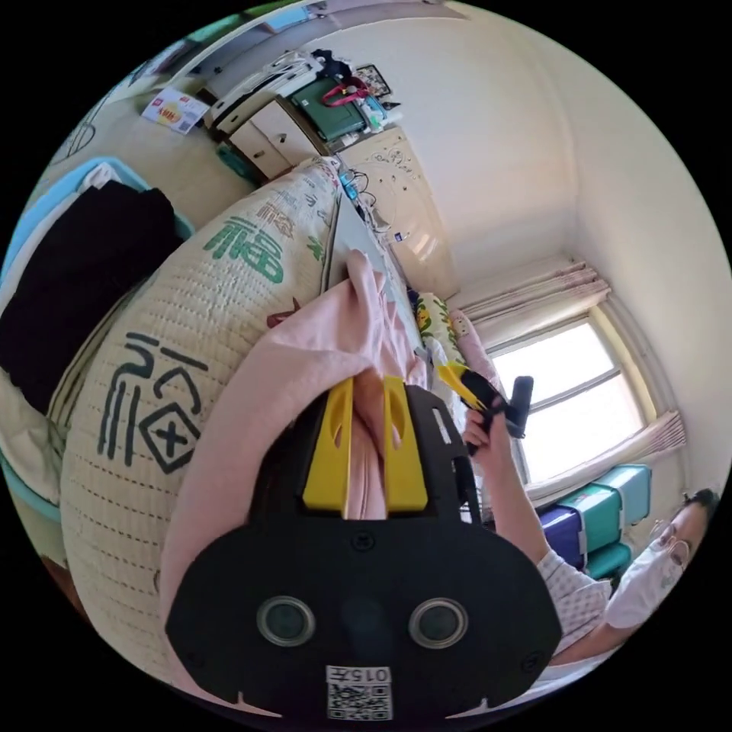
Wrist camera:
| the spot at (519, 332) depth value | 2.16 m |
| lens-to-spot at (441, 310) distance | 2.03 m |
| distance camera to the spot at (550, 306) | 1.95 m |
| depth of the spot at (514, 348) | 2.37 m |
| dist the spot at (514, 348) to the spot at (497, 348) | 0.23 m |
